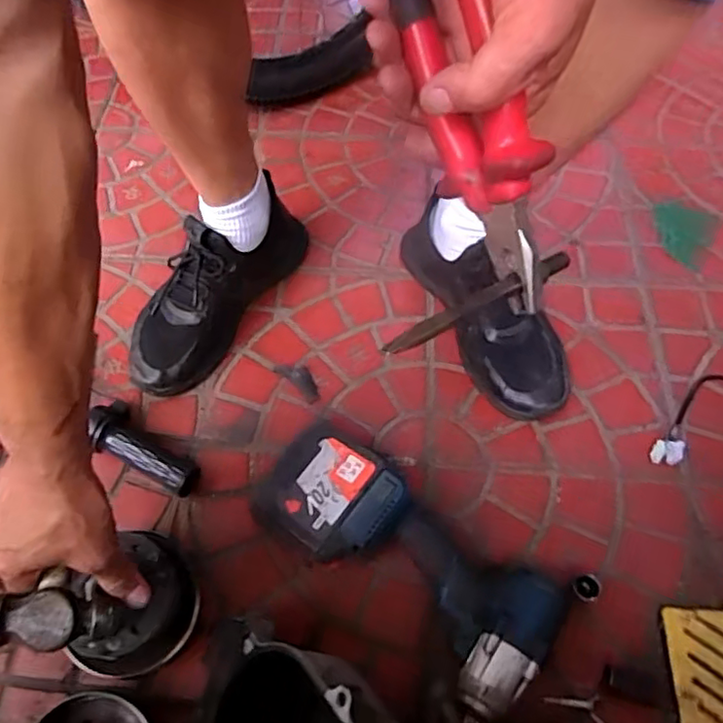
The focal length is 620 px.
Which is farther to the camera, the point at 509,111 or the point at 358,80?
the point at 358,80

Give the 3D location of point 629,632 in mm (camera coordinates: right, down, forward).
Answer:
(235, 243, 568)

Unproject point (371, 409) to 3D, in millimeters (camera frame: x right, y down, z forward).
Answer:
(8, 54, 684)

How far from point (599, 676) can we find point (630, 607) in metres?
0.07

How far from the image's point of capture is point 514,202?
350 mm

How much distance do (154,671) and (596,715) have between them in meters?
0.38

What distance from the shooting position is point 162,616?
19.48 inches

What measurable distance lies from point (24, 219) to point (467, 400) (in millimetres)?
519

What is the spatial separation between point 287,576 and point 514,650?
0.21m

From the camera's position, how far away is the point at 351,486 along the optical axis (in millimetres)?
553

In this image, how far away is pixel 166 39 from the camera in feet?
1.44

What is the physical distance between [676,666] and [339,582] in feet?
0.97

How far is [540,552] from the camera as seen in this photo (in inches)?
24.16

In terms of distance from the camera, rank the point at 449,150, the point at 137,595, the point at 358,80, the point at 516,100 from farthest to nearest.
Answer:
the point at 358,80, the point at 137,595, the point at 449,150, the point at 516,100

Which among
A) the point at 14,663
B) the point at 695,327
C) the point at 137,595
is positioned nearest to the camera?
the point at 137,595

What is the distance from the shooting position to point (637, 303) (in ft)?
2.50

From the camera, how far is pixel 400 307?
764 mm

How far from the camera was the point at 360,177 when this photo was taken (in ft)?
2.92

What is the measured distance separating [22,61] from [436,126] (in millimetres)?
224

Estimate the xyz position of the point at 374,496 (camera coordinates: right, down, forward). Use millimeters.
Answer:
(9, 121, 549)

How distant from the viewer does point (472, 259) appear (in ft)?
2.15

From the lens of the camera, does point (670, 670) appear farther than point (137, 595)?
Yes

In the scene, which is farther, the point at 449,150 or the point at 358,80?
the point at 358,80
